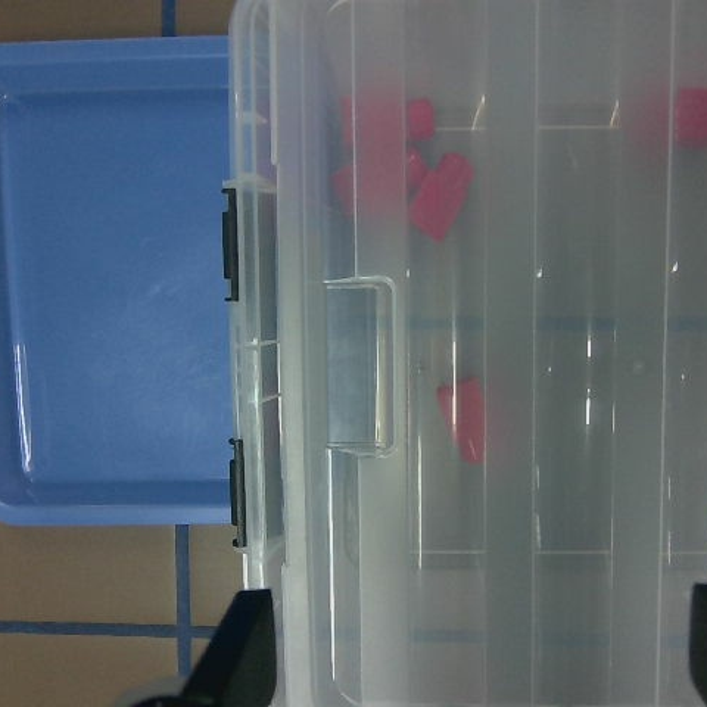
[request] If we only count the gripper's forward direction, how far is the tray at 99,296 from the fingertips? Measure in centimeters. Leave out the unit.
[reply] 34.0
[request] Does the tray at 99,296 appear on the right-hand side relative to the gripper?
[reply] Nope
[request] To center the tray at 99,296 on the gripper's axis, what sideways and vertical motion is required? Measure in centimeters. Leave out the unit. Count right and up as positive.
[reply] (-25.0, 6.2)
